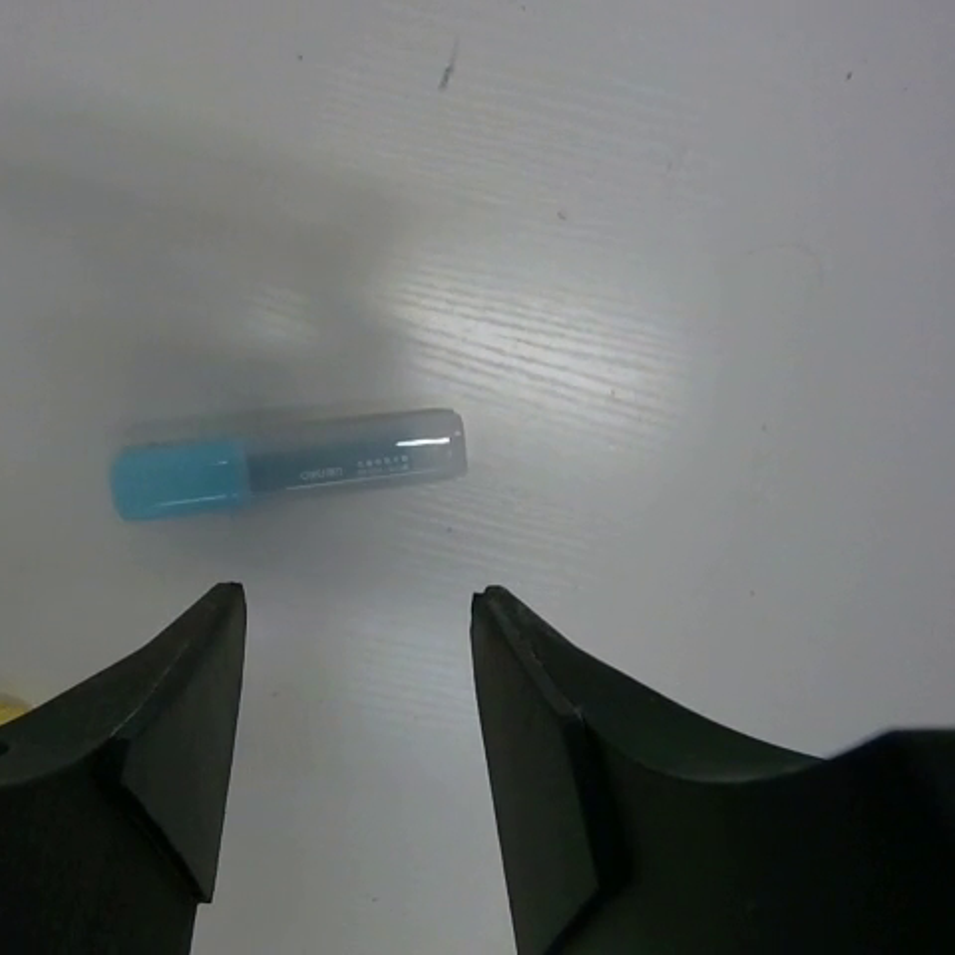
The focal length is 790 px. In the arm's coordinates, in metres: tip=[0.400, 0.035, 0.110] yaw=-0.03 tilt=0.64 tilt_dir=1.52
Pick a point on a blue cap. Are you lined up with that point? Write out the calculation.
Blue cap: at (184, 478)
Where the gripper would land if it went straight down: (354, 477)
Offset right in the image ≈ -0.055 m
Offset up in the image ≈ 0.001 m
Image right, in the arm's axes = (cos(yaw), sin(yaw)) = (cos(-0.03), sin(-0.03)) = (1.000, -0.030)
Image up, in the arm's axes = (-sin(yaw), cos(yaw)) = (0.030, 1.000)
Move = offset right × image right + offset up × image up = -0.055 × (1.000, -0.030) + 0.001 × (0.030, 1.000) = (-0.055, 0.003) m
Goal = tip + move = (0.400, 0.035) + (-0.055, 0.003) = (0.345, 0.038) m
Distance to move = √((-0.055)² + 0.003²) = 0.055 m
Lined up (within 0.02 m)? 0.055 ≥ 0.02, so no
